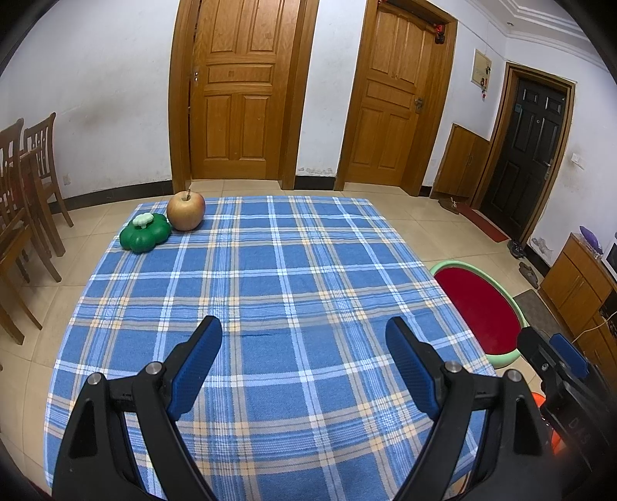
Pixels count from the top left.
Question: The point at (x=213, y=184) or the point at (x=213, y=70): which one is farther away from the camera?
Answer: The point at (x=213, y=184).

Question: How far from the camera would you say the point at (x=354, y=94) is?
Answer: 1.49 meters.

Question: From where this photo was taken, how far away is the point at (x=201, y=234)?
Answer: 0.37 meters.

